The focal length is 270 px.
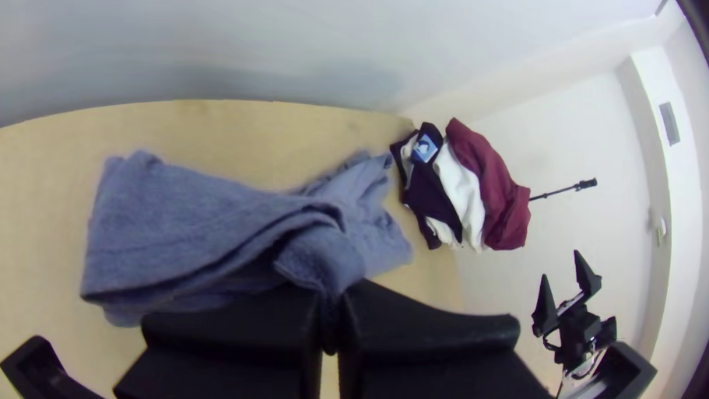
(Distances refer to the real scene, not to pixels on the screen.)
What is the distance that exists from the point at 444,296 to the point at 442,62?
0.65 metres

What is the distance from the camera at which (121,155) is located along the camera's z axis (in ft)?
0.64

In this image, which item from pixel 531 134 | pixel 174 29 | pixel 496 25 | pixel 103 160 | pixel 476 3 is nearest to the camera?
pixel 103 160

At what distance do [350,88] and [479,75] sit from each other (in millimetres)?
529

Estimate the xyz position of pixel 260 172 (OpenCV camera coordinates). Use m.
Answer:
(-0.120, -0.035, 0.328)

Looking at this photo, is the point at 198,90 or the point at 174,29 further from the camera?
the point at 198,90

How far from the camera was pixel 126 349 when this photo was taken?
15.1 centimetres

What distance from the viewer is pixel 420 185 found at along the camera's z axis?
1.776 ft

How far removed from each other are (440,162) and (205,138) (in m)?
0.42

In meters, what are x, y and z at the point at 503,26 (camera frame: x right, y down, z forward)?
(0.399, -0.446, 0.512)

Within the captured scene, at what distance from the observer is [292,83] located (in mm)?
558

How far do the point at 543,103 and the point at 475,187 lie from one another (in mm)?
1538

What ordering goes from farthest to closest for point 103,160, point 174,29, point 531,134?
point 531,134
point 174,29
point 103,160

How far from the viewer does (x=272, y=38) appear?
38.1 cm

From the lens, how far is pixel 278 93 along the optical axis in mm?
580

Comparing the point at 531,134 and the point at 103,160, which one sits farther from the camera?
the point at 531,134

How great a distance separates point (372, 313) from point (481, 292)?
2.06m

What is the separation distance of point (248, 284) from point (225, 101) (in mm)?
300

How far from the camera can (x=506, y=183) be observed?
1.735 feet

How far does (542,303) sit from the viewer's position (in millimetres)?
340

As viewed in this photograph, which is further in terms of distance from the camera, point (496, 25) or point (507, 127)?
point (507, 127)

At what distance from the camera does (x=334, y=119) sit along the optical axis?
474 millimetres

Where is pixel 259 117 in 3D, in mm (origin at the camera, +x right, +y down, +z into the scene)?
(-131, -116, 348)
